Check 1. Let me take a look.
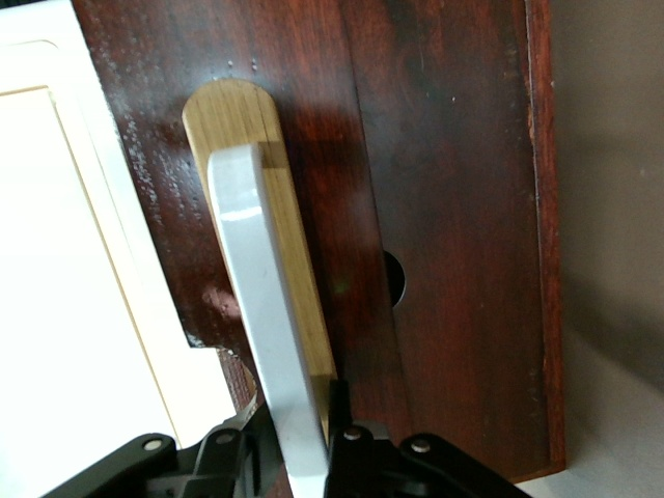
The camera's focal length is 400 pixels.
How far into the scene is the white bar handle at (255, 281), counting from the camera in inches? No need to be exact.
4 inches
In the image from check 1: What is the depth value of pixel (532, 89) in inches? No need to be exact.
8 inches
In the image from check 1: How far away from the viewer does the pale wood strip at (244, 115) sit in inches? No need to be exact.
5 inches
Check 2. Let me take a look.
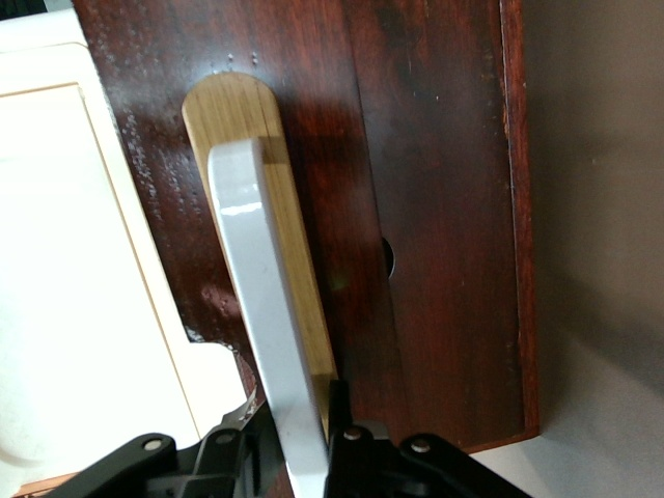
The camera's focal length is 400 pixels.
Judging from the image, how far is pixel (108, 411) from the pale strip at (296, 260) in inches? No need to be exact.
9 inches
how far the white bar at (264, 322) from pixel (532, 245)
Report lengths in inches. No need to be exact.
8 inches
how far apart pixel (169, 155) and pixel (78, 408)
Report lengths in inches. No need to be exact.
9 inches
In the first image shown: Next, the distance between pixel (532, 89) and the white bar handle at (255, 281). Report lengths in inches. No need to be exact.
7 inches
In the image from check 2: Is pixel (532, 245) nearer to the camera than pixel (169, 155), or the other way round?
Pixel (169, 155)
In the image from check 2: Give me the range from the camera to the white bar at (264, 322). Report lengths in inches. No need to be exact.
5 inches
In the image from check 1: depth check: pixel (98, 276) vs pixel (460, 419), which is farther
Pixel (460, 419)
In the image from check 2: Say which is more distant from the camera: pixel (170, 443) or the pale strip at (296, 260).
The pale strip at (296, 260)
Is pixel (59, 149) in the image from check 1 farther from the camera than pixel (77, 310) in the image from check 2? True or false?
False
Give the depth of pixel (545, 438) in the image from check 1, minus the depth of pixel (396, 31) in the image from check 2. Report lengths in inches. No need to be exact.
2 inches
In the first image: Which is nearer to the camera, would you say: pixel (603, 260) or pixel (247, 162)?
Pixel (247, 162)
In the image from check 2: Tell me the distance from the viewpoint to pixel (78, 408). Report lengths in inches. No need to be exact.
11 inches
